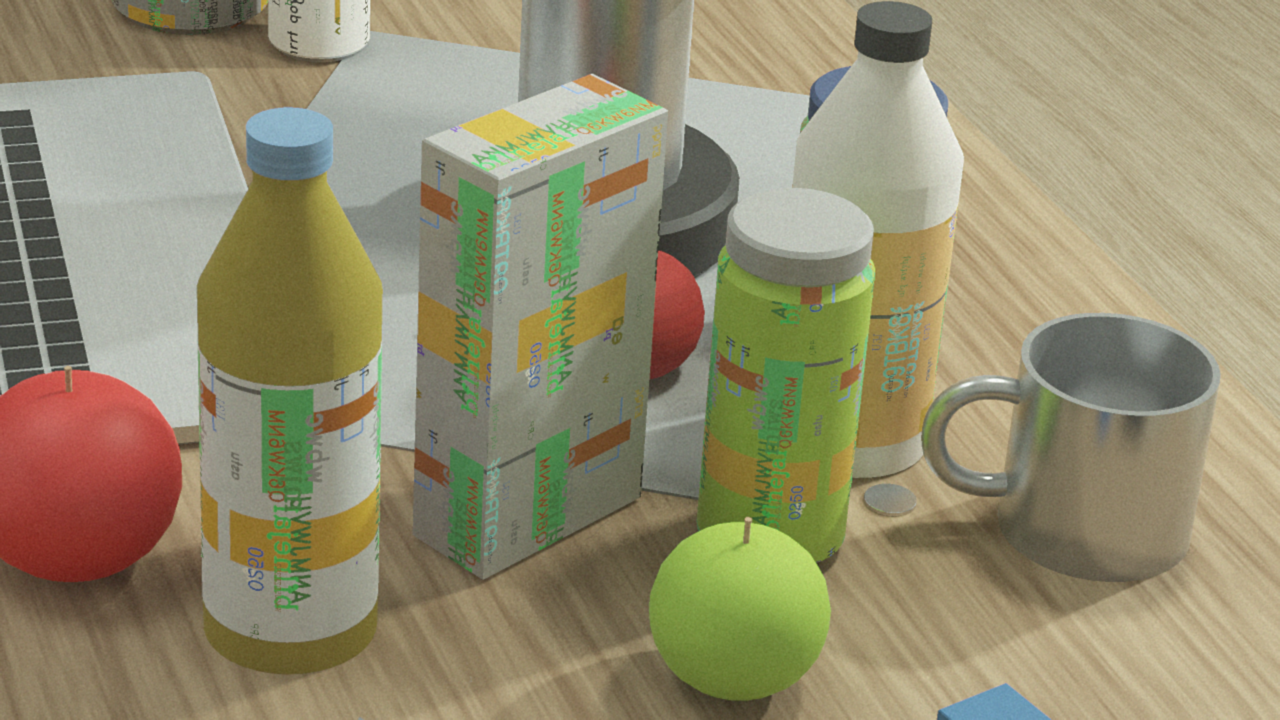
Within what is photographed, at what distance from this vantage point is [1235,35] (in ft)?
11.369

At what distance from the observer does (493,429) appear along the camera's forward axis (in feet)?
3.737

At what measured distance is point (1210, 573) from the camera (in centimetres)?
121.0

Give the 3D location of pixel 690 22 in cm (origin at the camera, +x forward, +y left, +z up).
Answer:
(136.6, -2.3, 15.4)

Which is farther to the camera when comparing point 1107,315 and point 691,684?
point 1107,315

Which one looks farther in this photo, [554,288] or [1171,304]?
[1171,304]

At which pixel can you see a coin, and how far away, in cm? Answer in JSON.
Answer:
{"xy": [890, 499], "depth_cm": 123.9}

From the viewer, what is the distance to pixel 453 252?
3.659 ft

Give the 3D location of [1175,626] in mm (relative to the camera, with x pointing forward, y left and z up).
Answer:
(1177, -211, -105)

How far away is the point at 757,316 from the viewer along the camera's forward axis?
1.127m

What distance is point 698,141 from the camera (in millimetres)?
1435

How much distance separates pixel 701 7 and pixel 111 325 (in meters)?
0.479

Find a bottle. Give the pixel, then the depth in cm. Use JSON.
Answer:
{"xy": [289, 414], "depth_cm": 105.8}

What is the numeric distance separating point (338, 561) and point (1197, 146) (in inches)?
88.48

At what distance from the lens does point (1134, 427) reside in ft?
3.815

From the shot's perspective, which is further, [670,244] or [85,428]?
[670,244]

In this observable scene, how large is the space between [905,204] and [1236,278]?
72.39 inches

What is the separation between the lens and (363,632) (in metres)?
1.128

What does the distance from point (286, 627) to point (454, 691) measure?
0.219ft
